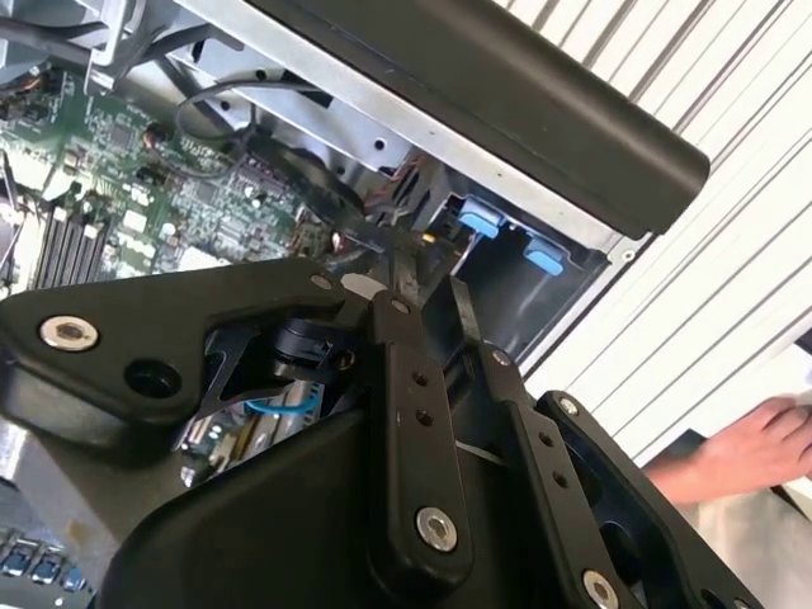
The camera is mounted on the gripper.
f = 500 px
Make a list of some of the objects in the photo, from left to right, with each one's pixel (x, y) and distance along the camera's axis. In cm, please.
black cable: [41, 38]; 22.0 cm
black cable: [66, 32]; 23.1 cm
green circuit board: [98, 149]; 32.1 cm
black cable: [166, 45]; 20.2 cm
black cable: [178, 76]; 30.7 cm
black cable: [185, 171]; 32.6 cm
black cable: [225, 86]; 22.6 cm

